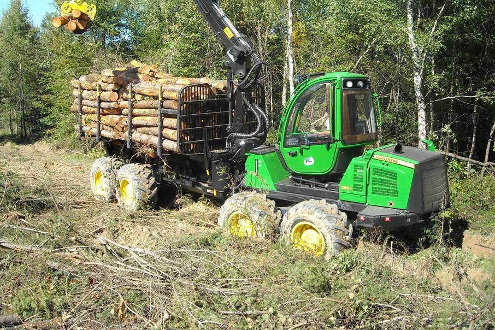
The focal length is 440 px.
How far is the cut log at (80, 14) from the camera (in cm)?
858.6
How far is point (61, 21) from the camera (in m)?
8.523
